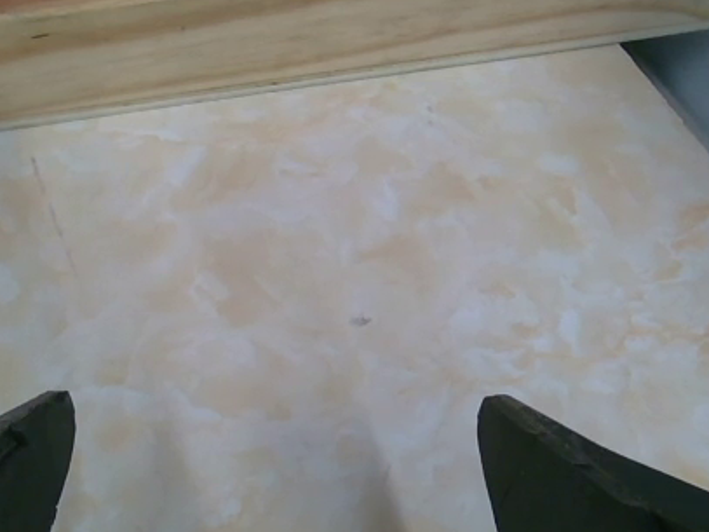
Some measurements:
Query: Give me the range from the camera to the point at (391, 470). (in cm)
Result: Approximately 20.8 cm.
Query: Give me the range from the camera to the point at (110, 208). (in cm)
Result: Approximately 26.0 cm.
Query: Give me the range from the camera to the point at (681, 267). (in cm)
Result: Approximately 26.5 cm.
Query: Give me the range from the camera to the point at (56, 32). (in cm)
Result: Approximately 25.4 cm.
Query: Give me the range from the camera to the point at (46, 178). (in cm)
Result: Approximately 26.7 cm.
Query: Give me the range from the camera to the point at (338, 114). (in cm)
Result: Approximately 30.1 cm.
